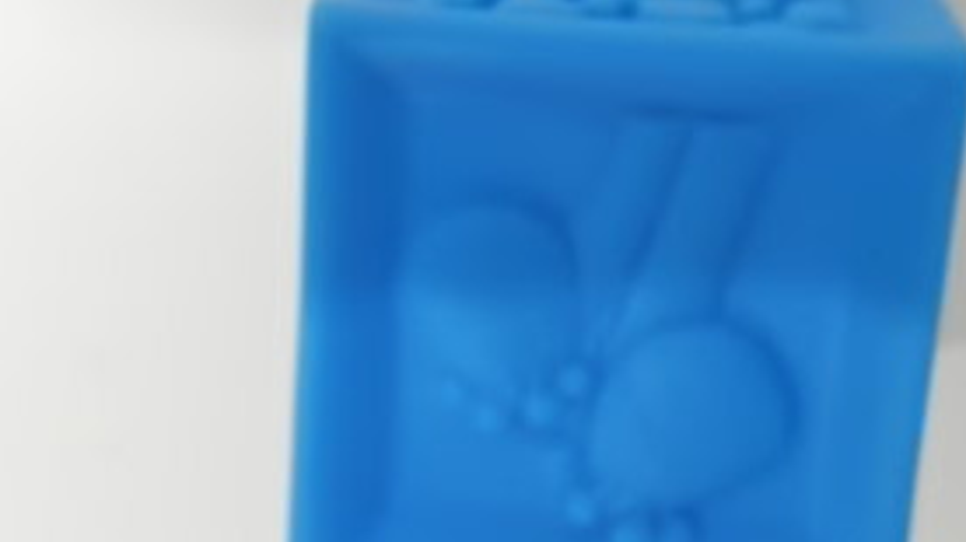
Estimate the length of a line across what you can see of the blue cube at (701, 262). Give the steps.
Real size ~ 5.4 cm
Opposite edges: (305, 236), (944, 279)
Size in the image = sqrt((944 - 305)**2 + (279 - 236)**2) = 640 px
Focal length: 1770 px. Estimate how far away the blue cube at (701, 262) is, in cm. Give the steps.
Depth = focal length * real size / size in the image = 1770 * 5.4 / 640 = 14.9 cm
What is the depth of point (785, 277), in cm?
15.3
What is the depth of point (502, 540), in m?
0.157
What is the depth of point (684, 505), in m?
0.157
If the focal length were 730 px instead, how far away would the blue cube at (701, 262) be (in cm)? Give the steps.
Depth = focal length * real size / size in the image = 730 * 5.4 / 640 = 6.2 cm
